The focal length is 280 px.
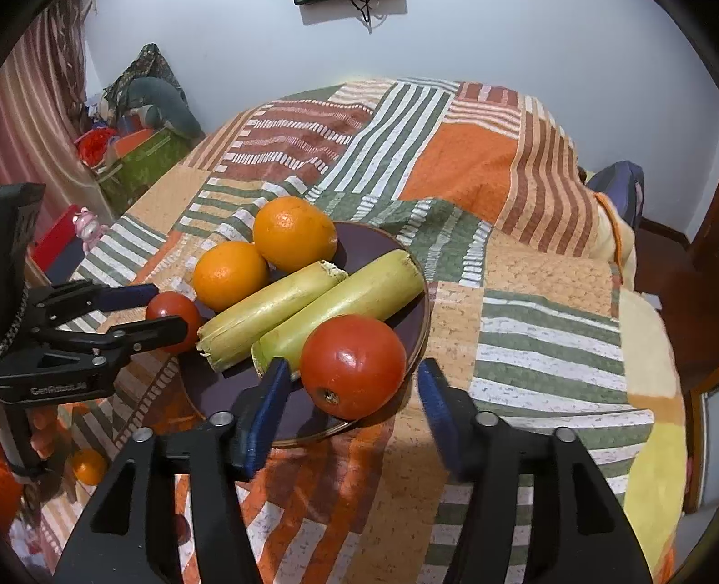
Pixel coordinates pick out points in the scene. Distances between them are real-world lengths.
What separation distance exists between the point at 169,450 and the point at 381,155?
0.35 meters

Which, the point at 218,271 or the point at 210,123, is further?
the point at 210,123

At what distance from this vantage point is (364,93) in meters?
0.39

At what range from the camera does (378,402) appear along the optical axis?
4.59 inches

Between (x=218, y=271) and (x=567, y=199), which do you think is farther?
(x=567, y=199)

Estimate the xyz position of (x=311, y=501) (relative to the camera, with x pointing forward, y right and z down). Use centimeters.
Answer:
(11.6, -2.4, 11.0)

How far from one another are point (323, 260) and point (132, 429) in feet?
0.67

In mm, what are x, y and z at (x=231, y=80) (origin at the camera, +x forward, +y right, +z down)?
(956, -600, -1016)

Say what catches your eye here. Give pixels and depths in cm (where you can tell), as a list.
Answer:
- small orange (87, 466)
- green box (138, 163): 94.1 cm
- dark purple plate (374, 245): 21.9 cm

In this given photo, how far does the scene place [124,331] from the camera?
0.11 metres

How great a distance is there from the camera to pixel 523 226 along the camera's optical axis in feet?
0.83

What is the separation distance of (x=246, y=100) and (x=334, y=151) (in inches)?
44.60

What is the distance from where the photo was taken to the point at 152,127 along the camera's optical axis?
96.9 cm

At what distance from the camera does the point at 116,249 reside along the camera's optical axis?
0.29 meters

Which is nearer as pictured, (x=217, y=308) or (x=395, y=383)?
(x=395, y=383)

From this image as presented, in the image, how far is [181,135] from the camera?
1.11 metres

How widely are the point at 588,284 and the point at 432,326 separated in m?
0.14

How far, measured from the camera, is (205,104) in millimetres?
1059
